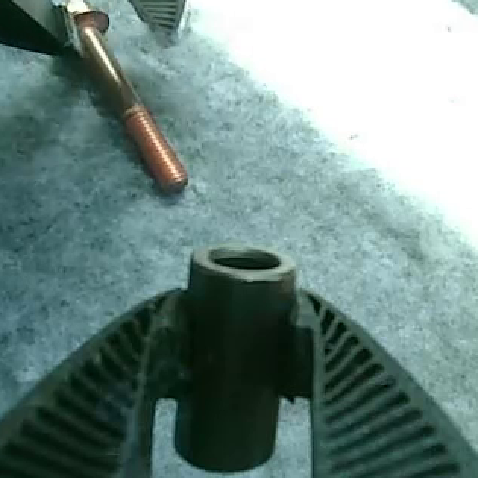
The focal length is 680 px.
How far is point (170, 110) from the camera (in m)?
0.24
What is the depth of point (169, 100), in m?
0.24
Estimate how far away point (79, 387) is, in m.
0.10
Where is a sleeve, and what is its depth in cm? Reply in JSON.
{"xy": [240, 384], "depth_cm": 12.1}
